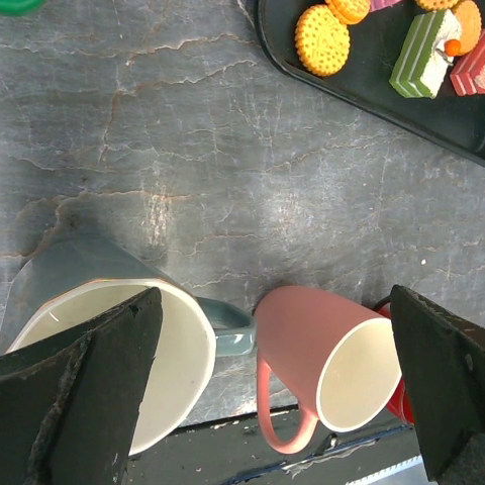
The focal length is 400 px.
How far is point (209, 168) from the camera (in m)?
0.279
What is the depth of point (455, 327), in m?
0.098
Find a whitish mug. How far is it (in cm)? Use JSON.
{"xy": [168, 354], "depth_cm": 19.0}
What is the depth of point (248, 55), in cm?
27.5
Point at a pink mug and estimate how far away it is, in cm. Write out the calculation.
Position in the image: (314, 334)
Edge pixels: (306, 287), (338, 431)
Apparent size = sqrt((338 - 306)^2 + (431 - 287)^2) = 148 px
Physical size: about 10.5 cm
Distance from the camera = focal length * physical size / apparent size = 400 * 10.5 / 148 = 28.4 cm
